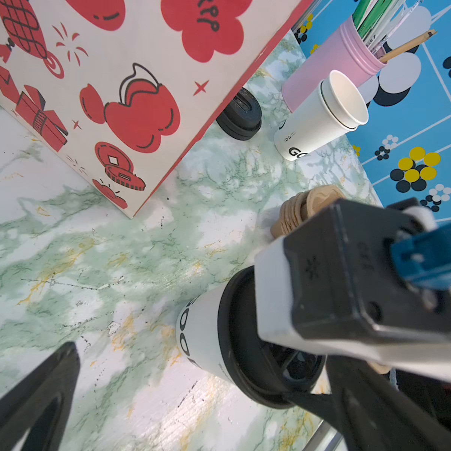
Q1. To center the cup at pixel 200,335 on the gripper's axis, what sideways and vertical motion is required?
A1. Right 1 millimetre, down 85 millimetres

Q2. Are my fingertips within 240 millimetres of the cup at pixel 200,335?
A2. Yes

